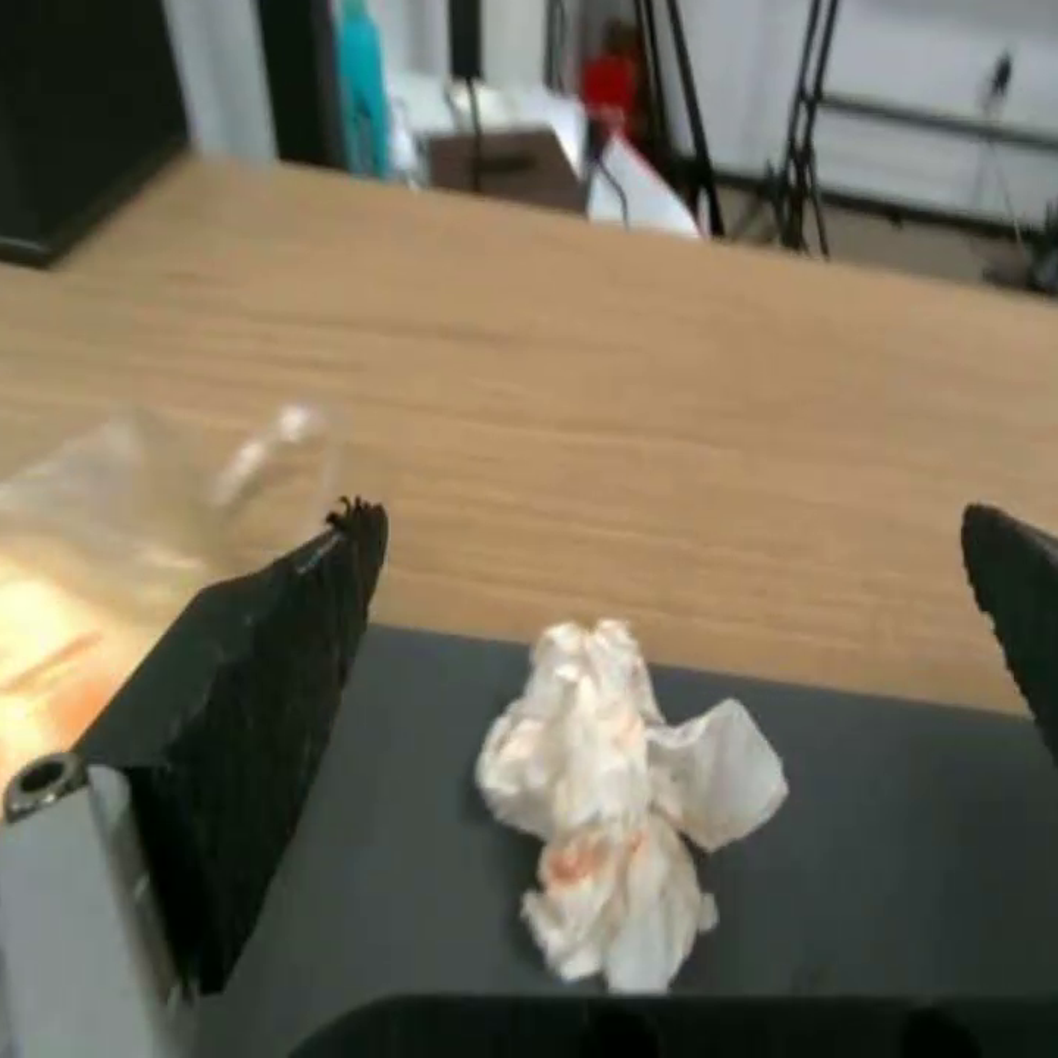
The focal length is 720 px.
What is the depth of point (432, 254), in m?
0.35
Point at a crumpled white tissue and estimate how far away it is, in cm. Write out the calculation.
Position in the image: (628, 800)
Edge pixels: (483, 741), (692, 855)
Apparent size = √((692 - 483)² + (855 - 741)²) = 238 px
Real size ≈ 5.2 cm
Distance = focal length · real size / apparent size = 720 · 5.2 / 238 = 15.7 cm
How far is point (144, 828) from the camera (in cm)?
7.0
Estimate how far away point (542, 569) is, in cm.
22.8
